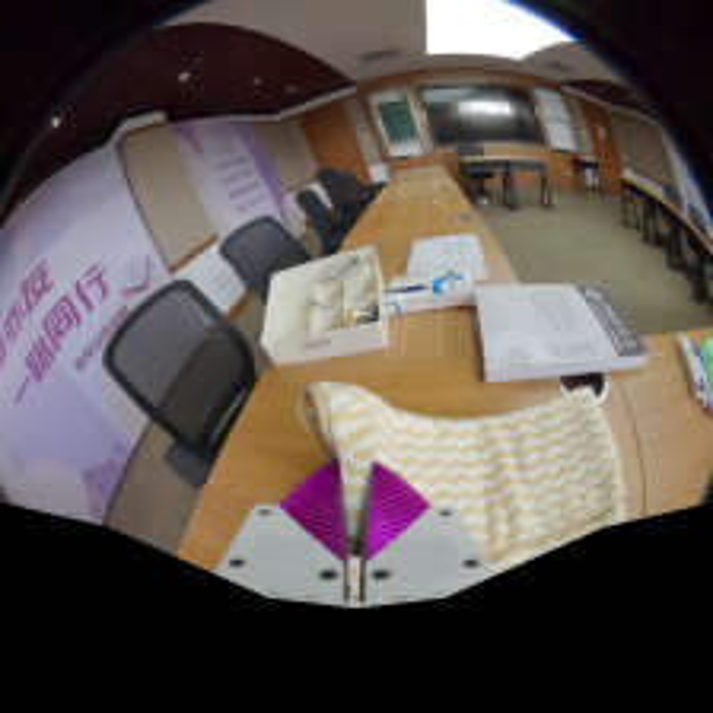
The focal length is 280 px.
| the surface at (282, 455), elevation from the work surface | 0.0 cm |
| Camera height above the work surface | 28.8 cm |
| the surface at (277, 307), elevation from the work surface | 6.9 cm |
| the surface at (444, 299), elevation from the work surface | 1.9 cm |
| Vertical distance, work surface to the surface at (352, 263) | 10.1 cm |
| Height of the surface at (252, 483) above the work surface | 0.0 cm |
